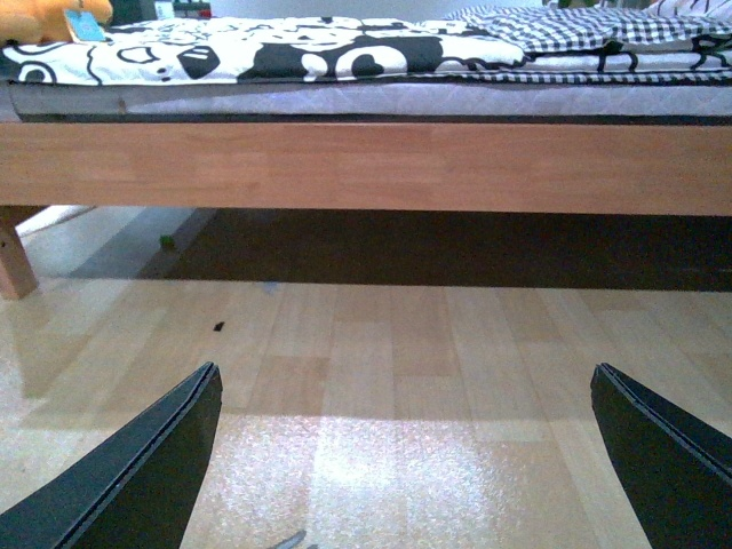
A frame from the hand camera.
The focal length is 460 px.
**How far from pixel <360, 335> is pixel <653, 456>?
a: 1959 mm b: 896 mm c: 4282 mm**
b

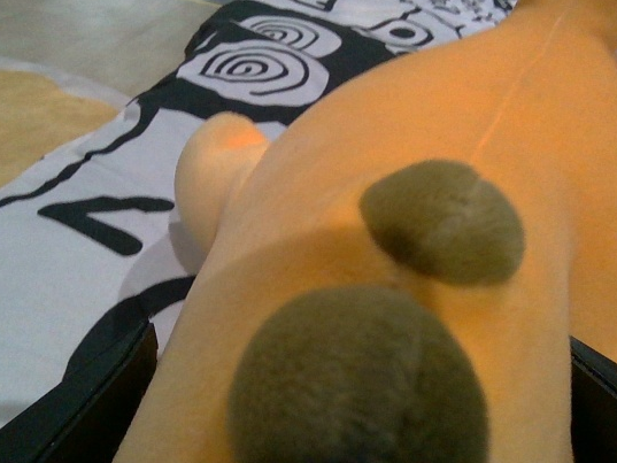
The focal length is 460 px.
**How far from pixel <47, 260> is pixel <529, 123>?
a: 626 mm b: 91 mm c: 173 mm d: 329 mm**
c

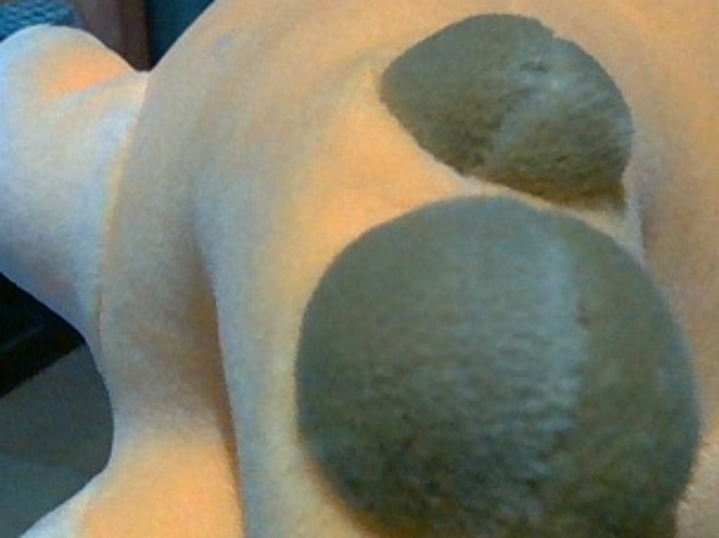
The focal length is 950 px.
**How far from pixel <321, 323> is pixel <274, 195> (mm)?**
16 mm

